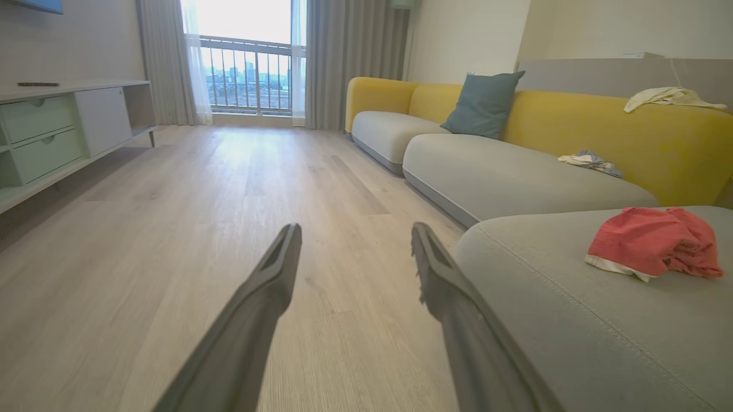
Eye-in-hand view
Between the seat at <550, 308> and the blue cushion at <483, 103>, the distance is 1.65 m.
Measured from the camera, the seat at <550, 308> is 0.44 m away.
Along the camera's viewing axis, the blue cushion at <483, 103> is 1.81 m out.
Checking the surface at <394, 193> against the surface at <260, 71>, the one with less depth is the surface at <394, 193>.
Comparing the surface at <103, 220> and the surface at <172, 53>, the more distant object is the surface at <172, 53>.
